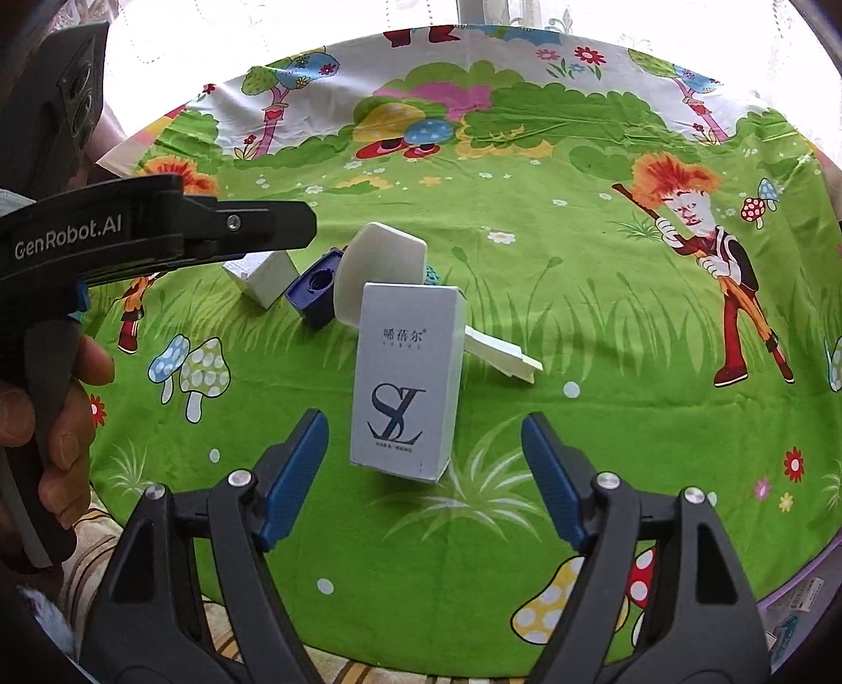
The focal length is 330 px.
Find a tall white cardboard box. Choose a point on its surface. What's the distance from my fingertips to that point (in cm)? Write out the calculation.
Where the fingertips would meet: at (428, 416), depth ≈ 12.9 cm
Tall white cardboard box: at (410, 345), depth ≈ 13.2 cm
Ahead = object depth − fingertip depth = 13.2 − 12.9 = 0.3 cm
Right of the fingertips ≈ -0.7 cm
Down from the fingertips ≈ -2.9 cm
Straight-line distance = √(ahead² + right² + down²) = √(0.3² + (-0.7)² + (-2.9)²) = 3.0 cm
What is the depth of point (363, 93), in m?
0.328
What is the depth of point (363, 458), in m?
0.133
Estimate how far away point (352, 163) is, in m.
0.327
